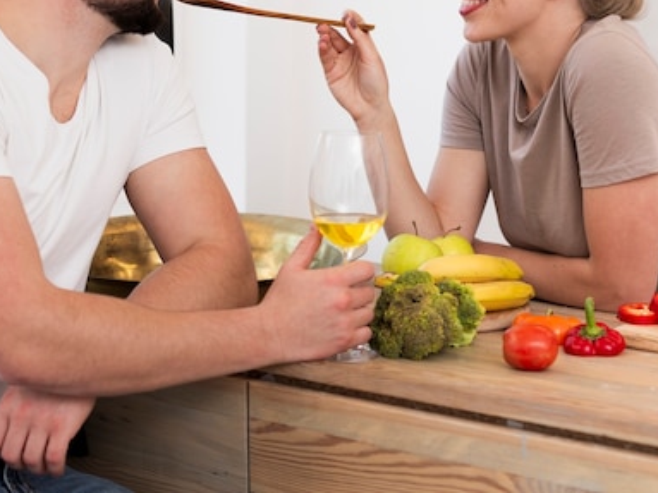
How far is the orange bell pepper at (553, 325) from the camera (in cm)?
185.8
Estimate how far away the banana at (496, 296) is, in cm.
198.2
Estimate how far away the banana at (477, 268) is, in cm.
199.0
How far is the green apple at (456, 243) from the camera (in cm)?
209.4
